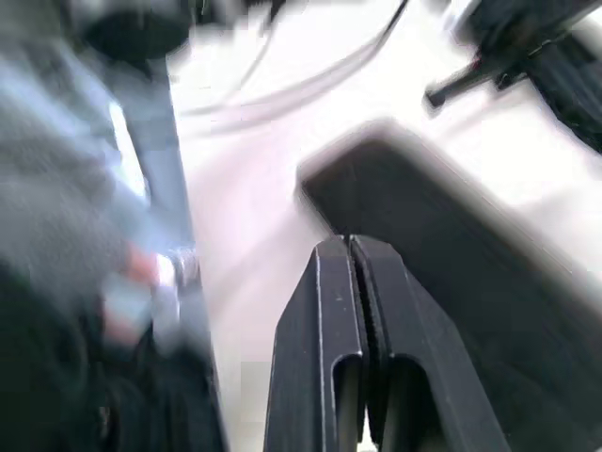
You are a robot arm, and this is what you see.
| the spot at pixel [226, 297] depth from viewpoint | 28.3 cm |
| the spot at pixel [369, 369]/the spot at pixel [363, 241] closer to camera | the spot at pixel [369, 369] |
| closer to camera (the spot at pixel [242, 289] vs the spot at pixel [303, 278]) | the spot at pixel [303, 278] |
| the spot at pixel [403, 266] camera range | 7.5 cm |
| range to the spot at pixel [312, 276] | 7.5 cm |
